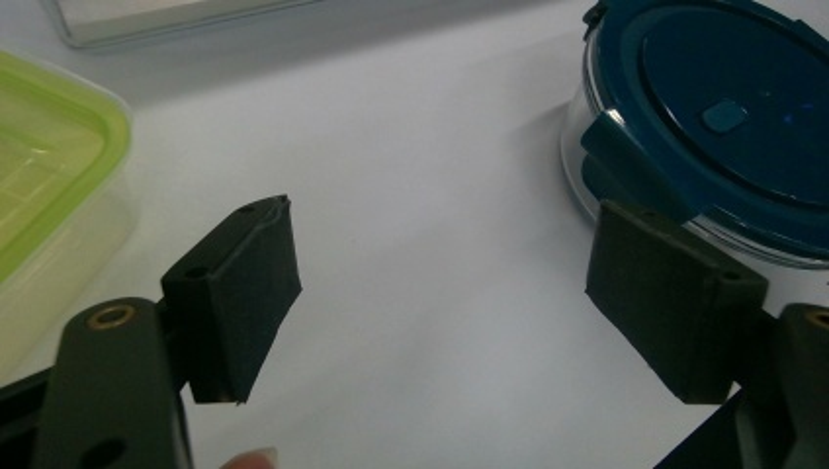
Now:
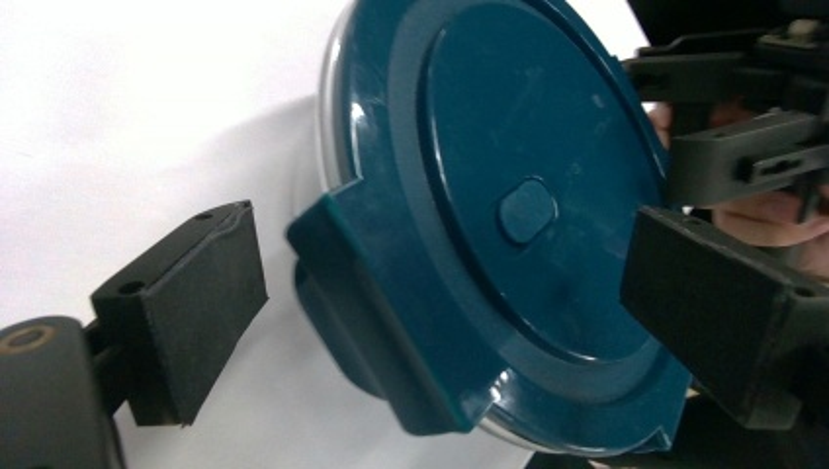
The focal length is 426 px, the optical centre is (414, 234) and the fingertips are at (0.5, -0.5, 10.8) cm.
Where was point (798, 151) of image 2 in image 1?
out of view
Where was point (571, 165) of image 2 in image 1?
[760, 91]
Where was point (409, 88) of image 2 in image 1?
[633, 67]
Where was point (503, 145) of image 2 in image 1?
[701, 84]
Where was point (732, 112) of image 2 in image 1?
out of view
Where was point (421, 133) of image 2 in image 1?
[644, 85]
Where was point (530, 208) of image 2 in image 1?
[726, 114]
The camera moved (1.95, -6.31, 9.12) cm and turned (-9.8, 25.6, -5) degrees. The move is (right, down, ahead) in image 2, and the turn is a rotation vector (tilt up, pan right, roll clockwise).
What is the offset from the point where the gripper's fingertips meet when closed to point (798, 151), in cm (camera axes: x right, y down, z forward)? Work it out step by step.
Match in image 1: out of view, so can't triangulate
Depth ~ 13.0 cm
Right of the camera = (x - centre x) * depth / focal length = (798 - 414) * 13.0 / 426 = 11.7 cm
Down from the camera = (y - centre y) * depth / focal length = (151 - 234) * 13.0 / 426 = -2.5 cm
Offset = (right, down, depth) - fingertips = (11.7, -2.5, 13.0) - (0.5, -0.5, 10.8) = (11.2, -2.0, 2.2) cm
Between the fingers? no
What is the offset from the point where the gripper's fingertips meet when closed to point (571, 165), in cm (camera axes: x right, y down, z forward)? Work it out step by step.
Match in image 1: (760, 91)
Lens distortion: small
Without the rotation = (760, 91) rotated by (9.8, -25.6, 5) degrees = (538, 64)
Parallax in y = 64 - 165 = -101 px
Pixels from centre = 64 - 234 = -170 px
Depth = (focal length * move down - pixels from centre * move ahead) / parallax = (426 * (-6.31) - (-170) * 9.12) / (-101) = (-2688.06 - (-1550.4)) / (-101) = -1137.66 / (-101) = 11.3 cm
Right of the camera = (x - centre x) * depth / focal length = (571 - 414) * 11.3 / 426 = 4.2 cm
Down from the camera = (y - centre y) * depth / focal length = (165 - 234) * 11.3 / 426 = -1.8 cm
Offset = (right, down, depth) - fingertips = (4.2, -1.8, 11.3) - (0.5, -0.5, 10.8) = (3.7, -1.3, 0.5) cm
Between the fingers? maybe
